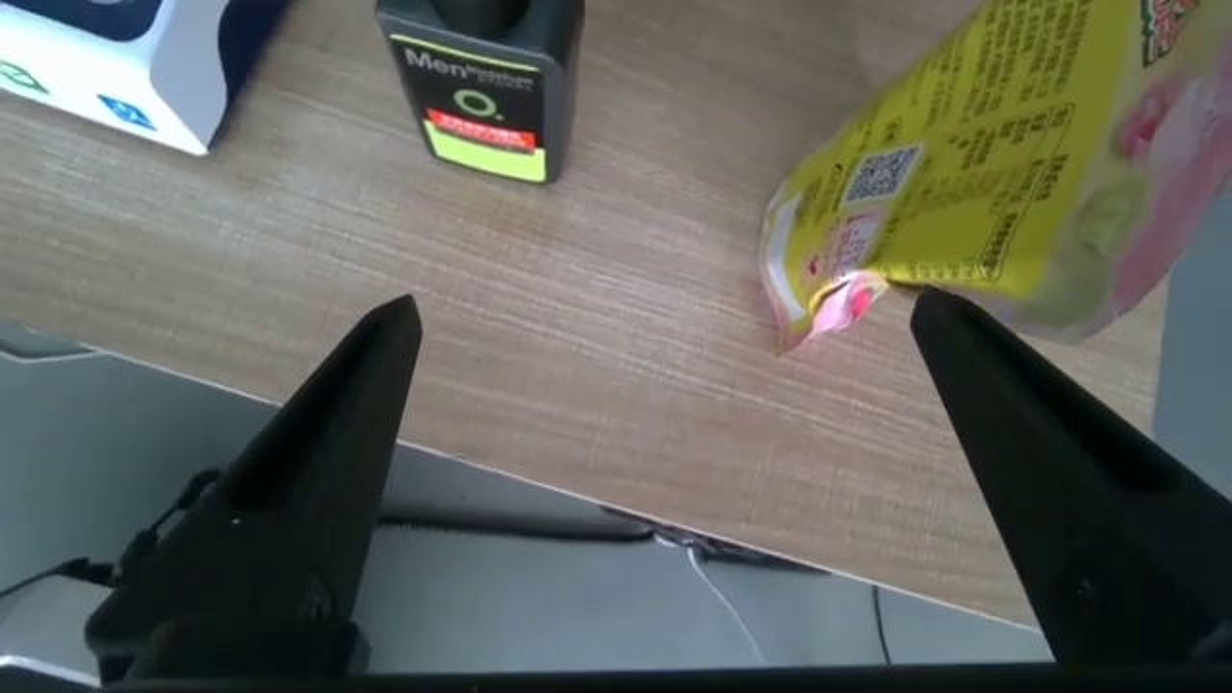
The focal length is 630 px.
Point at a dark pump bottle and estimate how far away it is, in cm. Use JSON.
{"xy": [486, 51], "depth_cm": 20.5}
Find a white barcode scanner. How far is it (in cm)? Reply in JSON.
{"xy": [139, 64], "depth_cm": 23.1}
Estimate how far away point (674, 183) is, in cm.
31.2
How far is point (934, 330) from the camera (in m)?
0.116
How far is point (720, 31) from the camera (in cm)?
32.8
